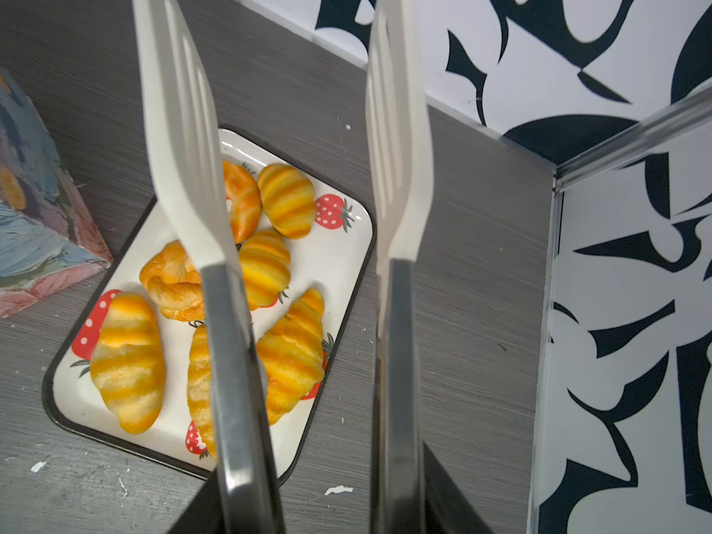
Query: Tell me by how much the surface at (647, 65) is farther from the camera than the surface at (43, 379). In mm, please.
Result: Estimated 154 millimeters.
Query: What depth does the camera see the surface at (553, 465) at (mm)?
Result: 462 millimeters or so.
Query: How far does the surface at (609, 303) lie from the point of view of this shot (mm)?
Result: 460 millimeters from the camera.
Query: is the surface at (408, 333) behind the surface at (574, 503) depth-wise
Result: No.
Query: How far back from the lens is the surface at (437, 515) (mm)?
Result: Estimated at 67 millimeters.
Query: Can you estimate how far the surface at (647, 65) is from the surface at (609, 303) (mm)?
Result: That's roughly 293 millimeters.
